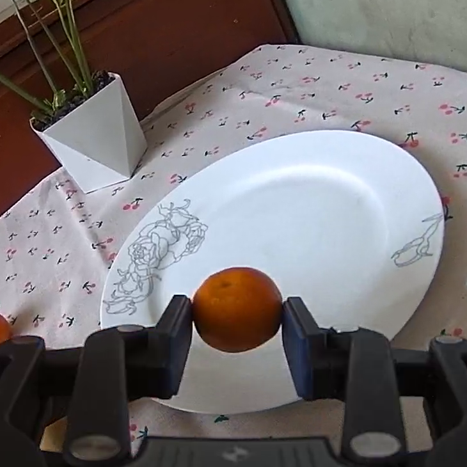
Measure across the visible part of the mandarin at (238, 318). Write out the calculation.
Real size ≈ 2.6 cm
Edges: (233, 267), (242, 352)
Apparent size = √((242 − 233)² + (352 − 267)²) = 85 px
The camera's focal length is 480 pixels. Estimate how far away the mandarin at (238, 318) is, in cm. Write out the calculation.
Depth = focal length × real size ÷ apparent size = 480 × 2.6 ÷ 85 = 14.7 cm
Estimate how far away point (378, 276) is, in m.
0.22
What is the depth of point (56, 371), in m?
0.09
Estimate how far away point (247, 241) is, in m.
0.29
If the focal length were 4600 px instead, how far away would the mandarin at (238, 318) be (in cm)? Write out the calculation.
Depth = focal length × real size ÷ apparent size = 4600 × 2.6 ÷ 85 = 140.7 cm
